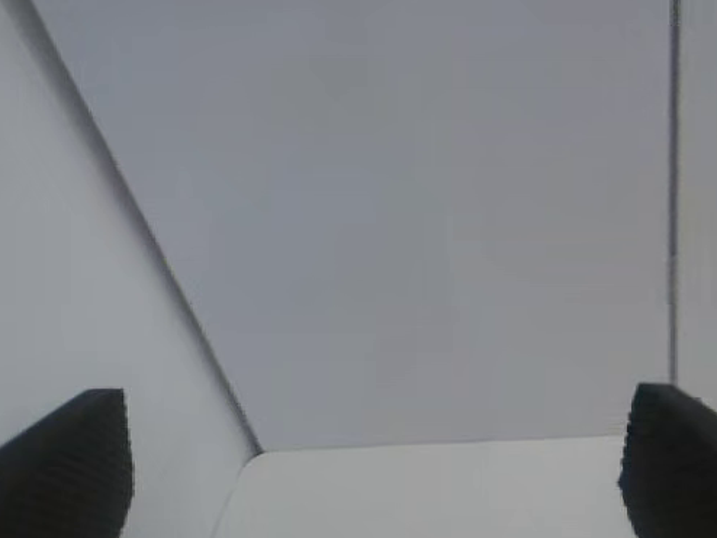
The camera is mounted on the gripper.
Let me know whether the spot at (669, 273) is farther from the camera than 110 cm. no
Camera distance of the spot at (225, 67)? 50.5 cm
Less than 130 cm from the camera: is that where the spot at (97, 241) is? yes
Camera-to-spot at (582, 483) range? 63.6 cm
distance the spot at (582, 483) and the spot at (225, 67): 44.3 cm
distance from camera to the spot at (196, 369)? 69.0 cm
